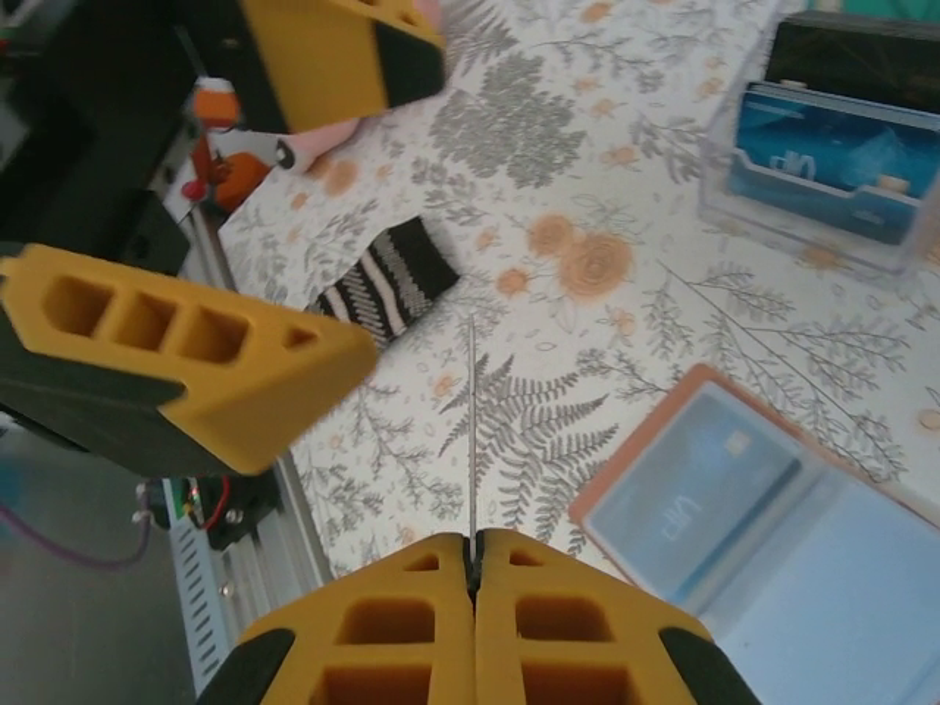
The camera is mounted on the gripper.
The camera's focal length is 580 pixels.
<question>In the wrist camera image, does the sock need to be moved right or left to be at the floral cloth at pixel column 550, row 169?</question>
<answer>right</answer>
<question>Which way does the floral cloth at pixel column 550, row 169 have to go in the picture to reach the sock? Up or down?</question>
<answer>down</answer>
